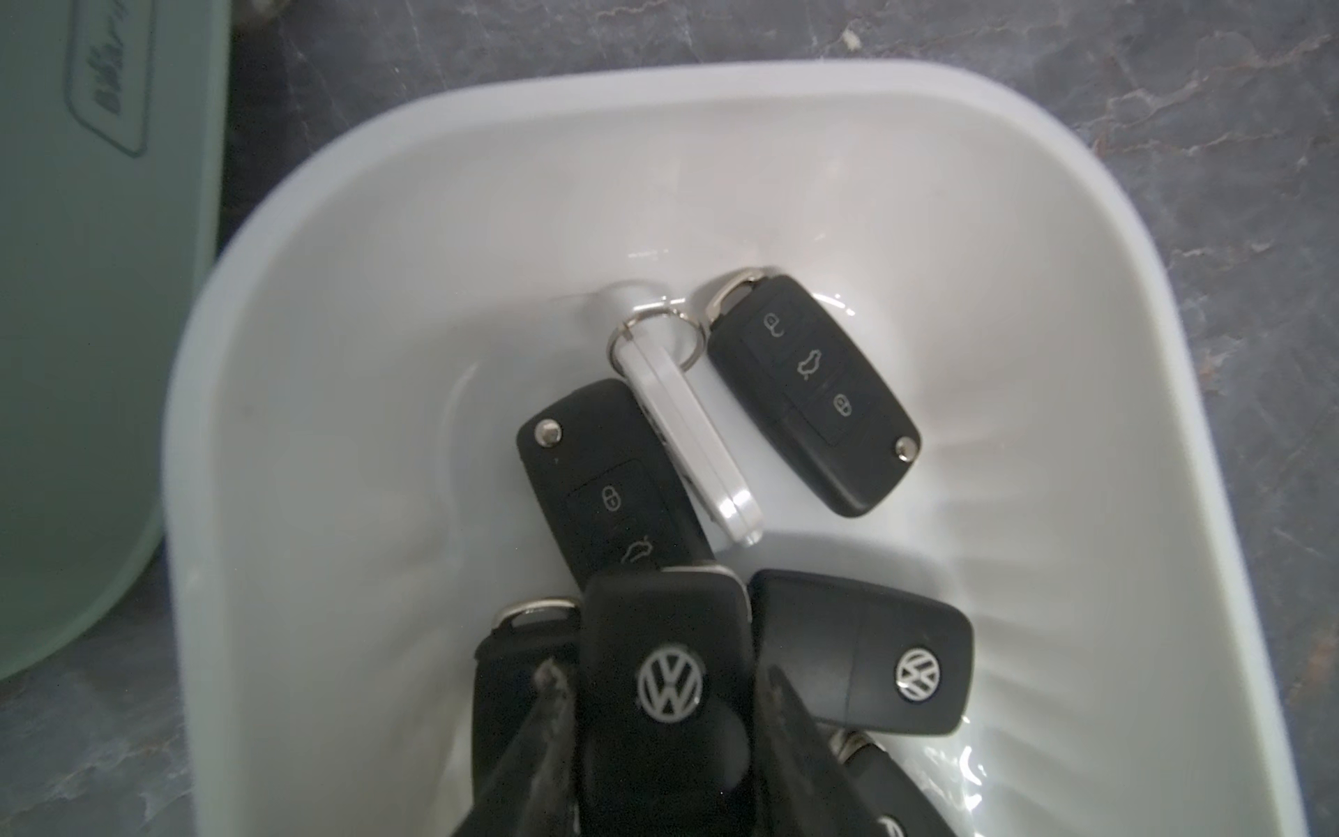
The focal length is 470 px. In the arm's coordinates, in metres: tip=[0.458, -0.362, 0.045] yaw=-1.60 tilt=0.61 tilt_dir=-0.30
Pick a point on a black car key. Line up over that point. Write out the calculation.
Black car key: pixel (666, 688)
Spot straight below the gripper: (664, 687)
Offset right in the picture ≈ -0.002 m
Offset up in the picture ≈ 0.005 m
Picture right, in the arm's axes = (cos(yaw), sin(yaw)) = (cos(-1.60), sin(-1.60)) = (-0.029, -1.000)
Picture up, in the arm's axes = (-sin(yaw), cos(yaw)) = (1.000, -0.029)
Move = offset right * picture right + offset up * picture up = -0.002 * (-0.029, -1.000) + 0.005 * (1.000, -0.029) = (0.005, 0.002) m
Goal = tip + move = (0.458, -0.362) + (0.005, 0.002) = (0.463, -0.360) m
Distance to move = sqrt(0.005^2 + 0.002^2) = 0.005 m
Lined up before the move (within 0.02 m)? 0.005 < 0.02, so yes
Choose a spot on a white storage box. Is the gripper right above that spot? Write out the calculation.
White storage box: pixel (653, 84)
Spot straight below the gripper: (664, 687)
Offset right in the picture ≈ -0.007 m
Offset up in the picture ≈ 0.099 m
Picture right, in the arm's axes = (cos(yaw), sin(yaw)) = (cos(-1.60), sin(-1.60)) = (-0.029, -1.000)
Picture up, in the arm's axes = (-sin(yaw), cos(yaw)) = (1.000, -0.029)
Move = offset right * picture right + offset up * picture up = -0.007 * (-0.029, -1.000) + 0.099 * (1.000, -0.029) = (0.099, 0.004) m
Goal = tip + move = (0.458, -0.362) + (0.099, 0.004) = (0.557, -0.358) m
Distance to move = sqrt(0.099^2 + 0.004^2) = 0.099 m
Lined up (within 0.02 m)? 0.099 >= 0.02, so no
